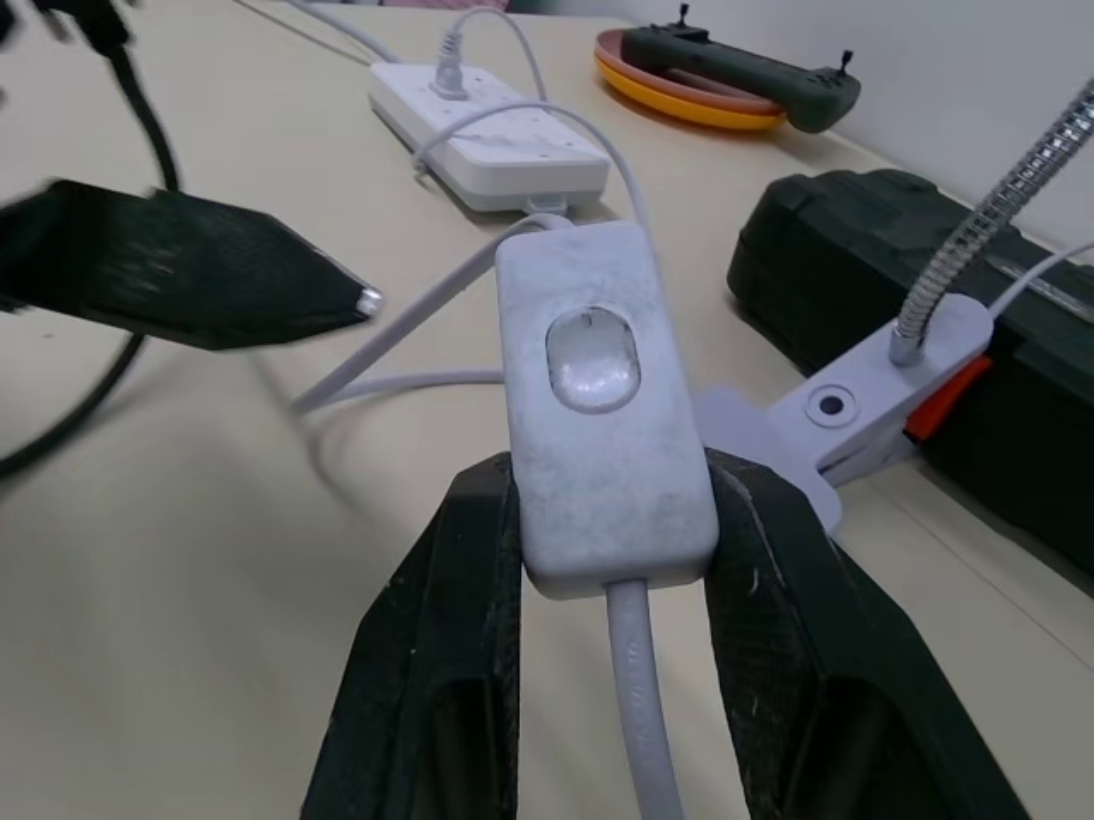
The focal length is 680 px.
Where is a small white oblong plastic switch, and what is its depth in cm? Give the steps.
Pixel: (609, 460)
Edges: (509, 420), (689, 397)
Size in the image = √((689 − 509)² + (420 − 397)²) = 181 px
Actual size ≈ 2.3 cm
Distance = focal length × actual size ÷ size in the image = 680 × 2.3 ÷ 181 = 8.6 cm
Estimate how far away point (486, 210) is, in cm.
36.7
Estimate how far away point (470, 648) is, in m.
0.061
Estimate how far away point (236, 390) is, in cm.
23.7
